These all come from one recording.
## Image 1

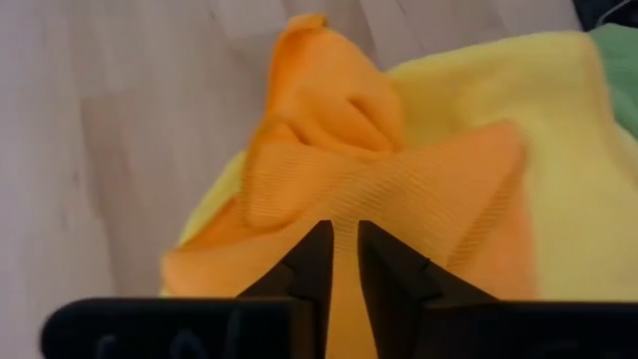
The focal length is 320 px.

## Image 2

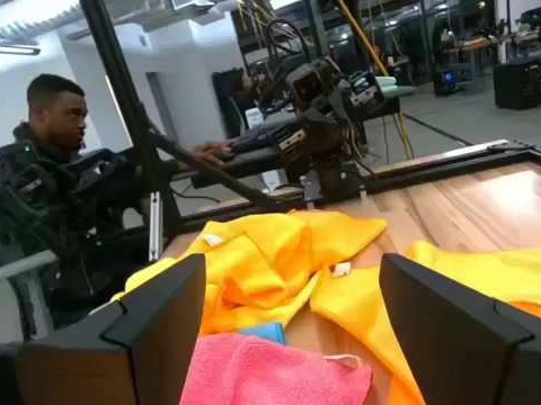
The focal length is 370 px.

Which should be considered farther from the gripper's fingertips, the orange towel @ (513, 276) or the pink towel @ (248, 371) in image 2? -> the orange towel
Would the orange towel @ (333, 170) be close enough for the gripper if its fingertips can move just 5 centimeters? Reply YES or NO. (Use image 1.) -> YES
